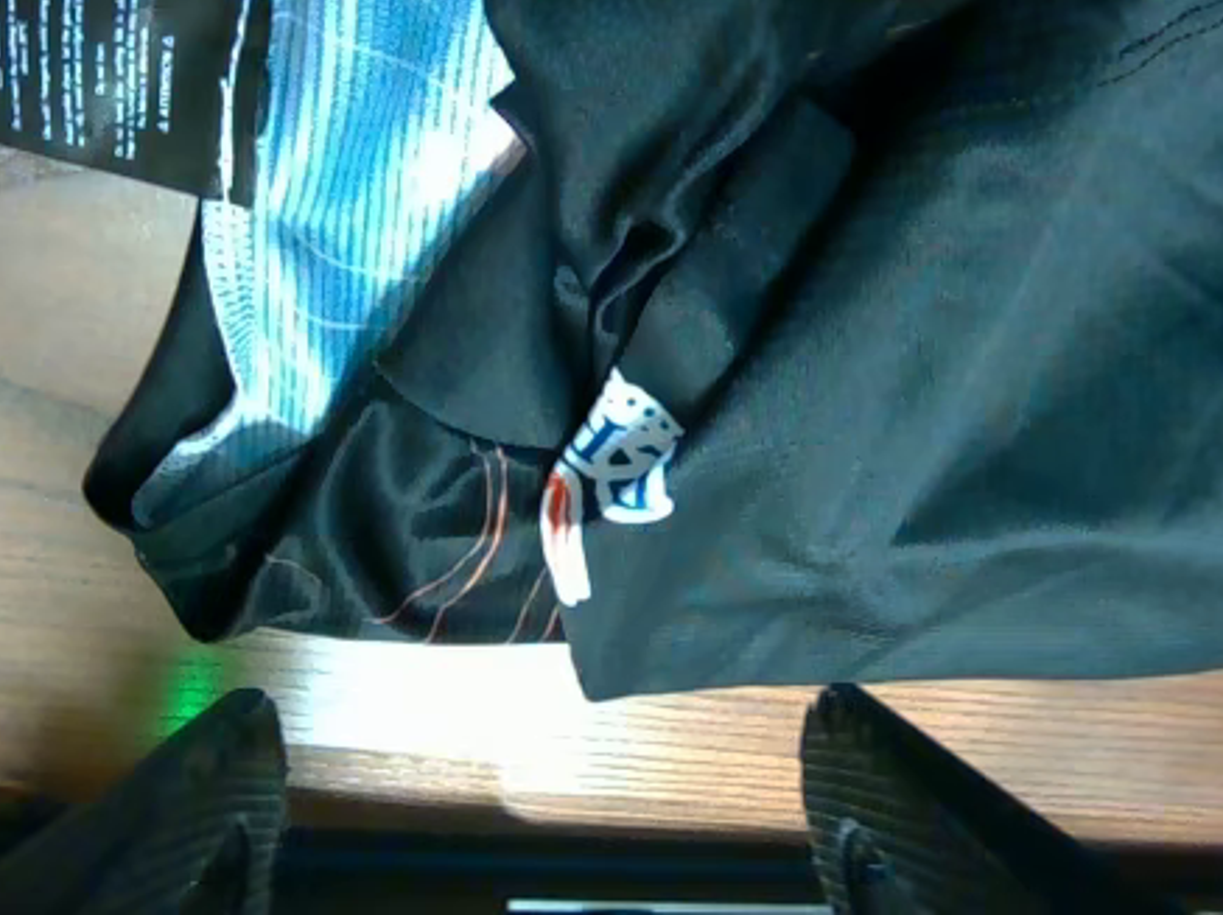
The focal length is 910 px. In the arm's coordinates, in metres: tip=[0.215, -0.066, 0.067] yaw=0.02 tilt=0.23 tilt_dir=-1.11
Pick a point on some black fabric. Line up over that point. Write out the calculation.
Black fabric: at (969, 521)
Spot straight below the gripper: (499, 363)
Gap right in the image ≈ 0.078 m
Gap up in the image ≈ -0.022 m
Image right, in the arm's axes = (cos(yaw), sin(yaw)) = (cos(0.02), sin(0.02)) = (1.000, 0.020)
Image up, in the arm's axes = (-sin(yaw), cos(yaw)) = (-0.020, 1.000)
Move = gap right * image right + gap up * image up = 0.078 * (1.000, 0.020) + (-0.022) * (-0.020, 1.000) = (0.078, -0.020) m
Goal = tip + move = (0.215, -0.066) + (0.078, -0.020) = (0.293, -0.086) m
Distance to move = sqrt(0.078^2 + (-0.020)^2) = 0.081 m
Lined up to begin with (within 0.02 m)? 0.081 >= 0.02, so no
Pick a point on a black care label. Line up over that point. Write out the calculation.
Black care label: at (29, 37)
Spot straight below the gripper: (499, 363)
Gap right in the image ≈ -0.062 m
Gap up in the image ≈ 0.049 m
Image right, in the arm's axes = (cos(yaw), sin(yaw)) = (cos(0.02), sin(0.02)) = (1.000, 0.020)
Image up, in the arm's axes = (-sin(yaw), cos(yaw)) = (-0.020, 1.000)
Move = gap right * image right + gap up * image up = -0.062 * (1.000, 0.020) + 0.049 * (-0.020, 1.000) = (-0.063, 0.048) m
Goal = tip + move = (0.215, -0.066) + (-0.063, 0.048) = (0.152, -0.018) m
Distance to move = sqrt((-0.063)^2 + 0.048^2) = 0.079 m
Lined up to begin with (within 0.02 m)? 0.079 >= 0.02, so no
